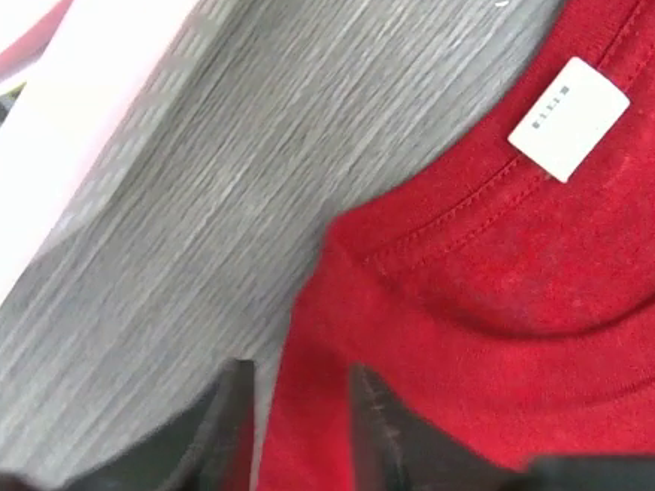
true width of the white label (millimetres) ... 26
camera range to the white label (millimetres) ... 153
